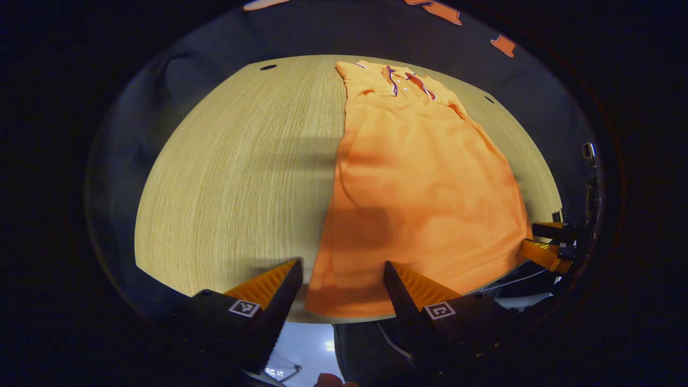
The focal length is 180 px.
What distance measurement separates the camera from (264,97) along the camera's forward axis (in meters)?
0.260

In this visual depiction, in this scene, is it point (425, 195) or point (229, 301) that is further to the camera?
point (425, 195)

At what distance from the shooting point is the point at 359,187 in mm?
177

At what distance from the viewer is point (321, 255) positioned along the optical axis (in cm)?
15.1

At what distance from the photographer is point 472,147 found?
0.720 ft

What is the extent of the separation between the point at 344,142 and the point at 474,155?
0.694ft

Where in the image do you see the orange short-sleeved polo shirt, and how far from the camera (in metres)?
[424, 188], 0.181 metres

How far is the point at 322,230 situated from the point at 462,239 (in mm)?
157

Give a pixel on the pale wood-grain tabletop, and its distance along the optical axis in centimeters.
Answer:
(236, 177), 18.1 centimeters

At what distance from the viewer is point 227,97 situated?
270 millimetres

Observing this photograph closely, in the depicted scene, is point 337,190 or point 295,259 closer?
point 295,259

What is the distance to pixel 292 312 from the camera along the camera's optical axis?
12.8 cm

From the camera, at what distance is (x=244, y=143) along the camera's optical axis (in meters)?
0.204

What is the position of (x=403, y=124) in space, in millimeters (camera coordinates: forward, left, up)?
(224, -88, 120)

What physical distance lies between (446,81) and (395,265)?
65.3 centimetres

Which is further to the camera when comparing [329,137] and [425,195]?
[329,137]

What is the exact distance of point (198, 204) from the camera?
0.529ft

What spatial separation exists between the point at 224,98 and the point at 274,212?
0.369 m

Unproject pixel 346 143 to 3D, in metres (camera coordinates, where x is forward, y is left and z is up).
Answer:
(0.204, -0.003, 0.074)
